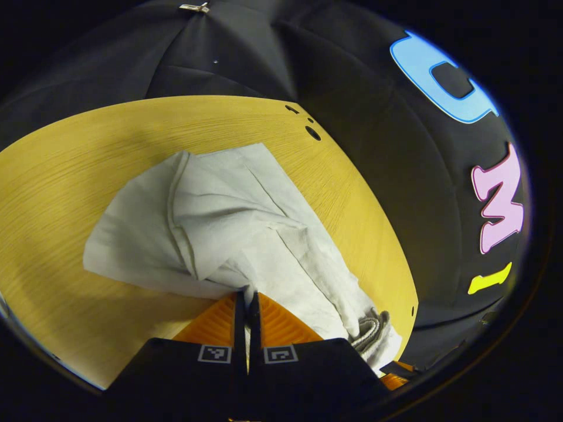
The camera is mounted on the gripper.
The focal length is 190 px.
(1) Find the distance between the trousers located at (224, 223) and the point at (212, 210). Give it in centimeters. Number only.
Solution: 1.6
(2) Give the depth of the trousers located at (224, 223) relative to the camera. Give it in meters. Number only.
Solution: 0.143
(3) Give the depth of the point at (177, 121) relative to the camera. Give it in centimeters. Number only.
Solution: 16.8
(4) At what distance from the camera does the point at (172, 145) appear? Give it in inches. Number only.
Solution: 6.0
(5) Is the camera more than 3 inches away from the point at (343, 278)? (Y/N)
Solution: Y
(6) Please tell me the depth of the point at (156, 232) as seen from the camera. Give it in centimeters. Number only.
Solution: 11.0
